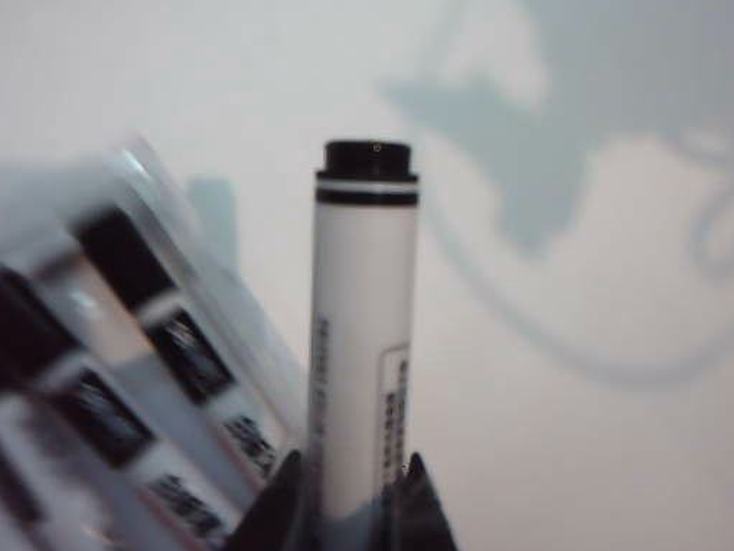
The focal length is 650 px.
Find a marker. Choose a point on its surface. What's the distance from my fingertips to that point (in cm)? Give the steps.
Where the fingertips would meet: pixel (350, 483), depth ≈ 9.5 cm
Marker: pixel (365, 183), depth ≈ 8.6 cm
Ahead = object depth − fingertip depth = 8.6 − 9.5 = -0.9 cm
Right of the fingertips ≈ 0.3 cm
Down from the fingertips ≈ -4.3 cm
Total distance = √(ahead² + right² + down²) = √((-0.9)² + 0.3² + (-4.3)²) = 4.4 cm
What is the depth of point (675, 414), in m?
0.269
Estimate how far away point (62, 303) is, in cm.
18.3
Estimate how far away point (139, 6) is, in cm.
22.1
